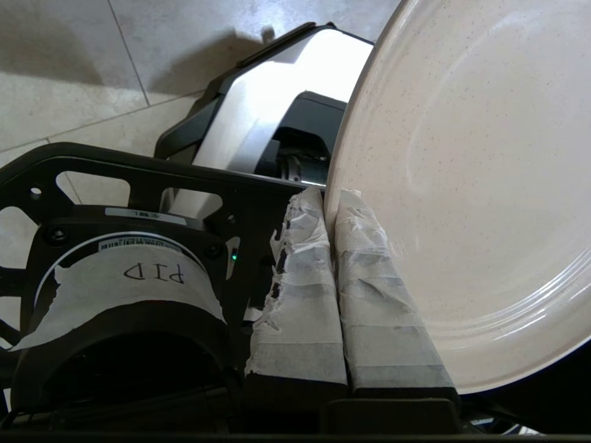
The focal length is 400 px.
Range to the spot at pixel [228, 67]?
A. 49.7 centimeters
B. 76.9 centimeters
B
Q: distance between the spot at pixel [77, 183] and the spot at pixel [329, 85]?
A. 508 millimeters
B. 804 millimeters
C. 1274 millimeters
A
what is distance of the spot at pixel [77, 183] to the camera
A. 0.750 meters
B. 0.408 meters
A
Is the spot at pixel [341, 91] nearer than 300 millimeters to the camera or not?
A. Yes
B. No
B
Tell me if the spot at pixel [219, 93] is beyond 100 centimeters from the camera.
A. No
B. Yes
A
